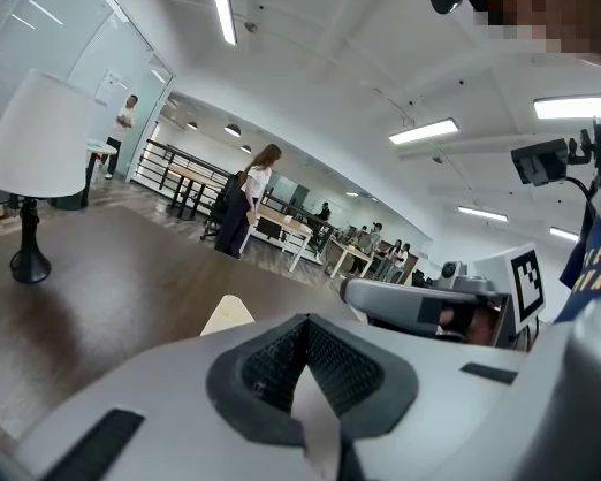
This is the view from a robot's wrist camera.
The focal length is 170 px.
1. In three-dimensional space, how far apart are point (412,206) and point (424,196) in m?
0.55 metres.
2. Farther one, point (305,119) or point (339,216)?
Point (339,216).
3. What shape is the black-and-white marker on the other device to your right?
Square
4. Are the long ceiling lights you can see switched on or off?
Switched on
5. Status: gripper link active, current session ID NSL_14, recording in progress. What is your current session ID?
NSL_14
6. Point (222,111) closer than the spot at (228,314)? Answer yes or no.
No.
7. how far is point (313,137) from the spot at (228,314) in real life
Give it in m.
3.70 metres.
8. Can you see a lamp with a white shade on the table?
Yes, there is a lamp with a white shade on the left side of the table.
